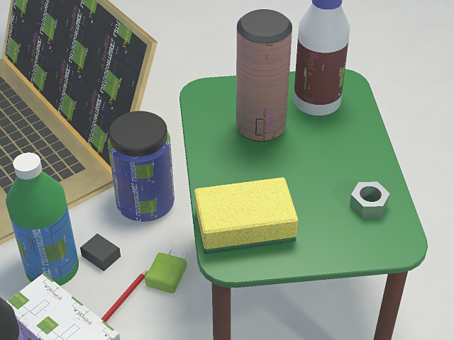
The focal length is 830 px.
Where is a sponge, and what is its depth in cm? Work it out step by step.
Location: (245, 215)
Edges: (197, 221), (294, 208)
Size in pixels = √((294 - 197)² + (221 - 208)²) = 98 px
Actual size ≈ 8.8 cm
Depth = focal length · actual size / size in pixels = 830 · 8.8 / 98 = 74.5 cm
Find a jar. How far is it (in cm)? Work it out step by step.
Location: (141, 166)
Edges: (137, 111), (144, 221)
Size in pixels = √((144 - 137)² + (221 - 111)²) = 110 px
Actual size ≈ 15.0 cm
Depth = focal length · actual size / size in pixels = 830 · 15.0 / 110 = 113.2 cm
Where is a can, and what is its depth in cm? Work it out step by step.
Location: (262, 74)
Edges: (264, 9), (264, 141)
Size in pixels = 141 - 9 = 132 px
Actual size ≈ 13.8 cm
Depth = focal length · actual size / size in pixels = 830 · 13.8 / 132 = 86.8 cm
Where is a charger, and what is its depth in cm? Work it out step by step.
Location: (166, 271)
Edges: (157, 289), (174, 256)
Size in pixels = √((174 - 157)² + (289 - 256)²) = 37 px
Actual size ≈ 4.7 cm
Depth = focal length · actual size / size in pixels = 830 · 4.7 / 37 = 105.4 cm
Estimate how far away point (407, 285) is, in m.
1.04
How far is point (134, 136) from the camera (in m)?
1.03
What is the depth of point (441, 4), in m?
1.48
